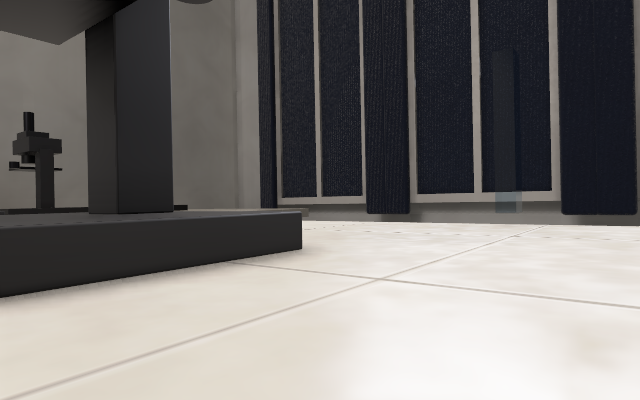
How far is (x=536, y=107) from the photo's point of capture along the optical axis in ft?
7.061

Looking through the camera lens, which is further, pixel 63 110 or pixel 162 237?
pixel 63 110

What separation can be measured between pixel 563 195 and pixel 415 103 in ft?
3.164

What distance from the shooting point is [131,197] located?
40.2cm

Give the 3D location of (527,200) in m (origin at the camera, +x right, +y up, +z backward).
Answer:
(1.066, -0.003, -2.164)

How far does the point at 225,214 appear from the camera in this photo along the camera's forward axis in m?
0.329

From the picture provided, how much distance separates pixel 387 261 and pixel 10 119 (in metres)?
2.782

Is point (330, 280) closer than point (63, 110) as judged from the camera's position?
Yes

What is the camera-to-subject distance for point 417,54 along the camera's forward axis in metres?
2.542

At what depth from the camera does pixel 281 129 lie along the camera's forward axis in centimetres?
321.4

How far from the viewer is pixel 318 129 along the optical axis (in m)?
2.980

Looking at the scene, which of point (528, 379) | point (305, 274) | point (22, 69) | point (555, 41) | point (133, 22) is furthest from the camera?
point (22, 69)

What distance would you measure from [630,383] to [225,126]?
144.50 inches

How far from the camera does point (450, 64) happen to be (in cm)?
242.0

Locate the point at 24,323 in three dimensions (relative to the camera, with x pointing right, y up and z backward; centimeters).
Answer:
(-11.2, -4.7, -16.0)

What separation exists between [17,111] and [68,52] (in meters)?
0.494

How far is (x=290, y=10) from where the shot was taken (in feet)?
10.346

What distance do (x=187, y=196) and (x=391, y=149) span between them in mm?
1654

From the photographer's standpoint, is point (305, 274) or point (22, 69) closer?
point (305, 274)

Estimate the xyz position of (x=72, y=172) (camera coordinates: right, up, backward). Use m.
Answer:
(-1.542, 0.171, -2.625)

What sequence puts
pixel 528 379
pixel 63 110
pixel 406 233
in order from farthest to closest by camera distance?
pixel 63 110 → pixel 406 233 → pixel 528 379

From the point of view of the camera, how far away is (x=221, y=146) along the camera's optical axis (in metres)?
3.561

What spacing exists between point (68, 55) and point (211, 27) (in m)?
1.224
